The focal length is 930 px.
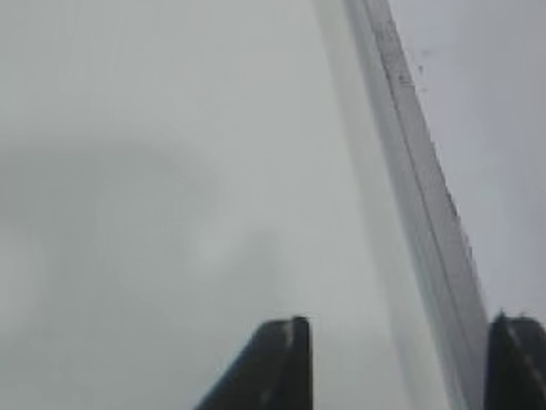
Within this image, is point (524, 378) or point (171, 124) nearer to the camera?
point (524, 378)

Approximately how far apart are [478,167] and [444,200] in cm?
2.2

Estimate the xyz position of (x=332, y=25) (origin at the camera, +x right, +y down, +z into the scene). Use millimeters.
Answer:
(29, -88, 454)

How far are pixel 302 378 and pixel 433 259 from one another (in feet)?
0.895

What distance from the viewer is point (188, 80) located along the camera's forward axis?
1.458 feet

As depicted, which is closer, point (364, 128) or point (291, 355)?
point (291, 355)

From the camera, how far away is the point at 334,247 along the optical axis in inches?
15.17

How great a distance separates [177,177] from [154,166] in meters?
0.012

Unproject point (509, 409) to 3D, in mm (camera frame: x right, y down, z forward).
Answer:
(25, 22, 99)

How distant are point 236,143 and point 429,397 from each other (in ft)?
0.474

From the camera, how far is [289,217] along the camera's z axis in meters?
0.396

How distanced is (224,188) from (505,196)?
4.74 inches

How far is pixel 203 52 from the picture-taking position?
0.453 m

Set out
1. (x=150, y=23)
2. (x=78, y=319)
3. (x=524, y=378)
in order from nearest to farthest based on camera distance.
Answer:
(x=524, y=378) → (x=78, y=319) → (x=150, y=23)

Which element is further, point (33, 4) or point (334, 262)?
point (33, 4)

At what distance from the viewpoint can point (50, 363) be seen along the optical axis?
1.223 feet

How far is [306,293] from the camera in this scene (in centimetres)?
37.6

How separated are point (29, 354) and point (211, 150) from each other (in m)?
0.112

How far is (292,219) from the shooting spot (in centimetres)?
39.5

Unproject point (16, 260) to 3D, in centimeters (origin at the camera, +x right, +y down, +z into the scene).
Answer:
(-10.4, 2.2, 39.9)

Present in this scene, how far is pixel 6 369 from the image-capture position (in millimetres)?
373

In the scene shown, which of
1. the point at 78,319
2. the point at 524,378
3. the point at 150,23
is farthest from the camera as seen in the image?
the point at 150,23

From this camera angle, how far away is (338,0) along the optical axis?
1.519ft
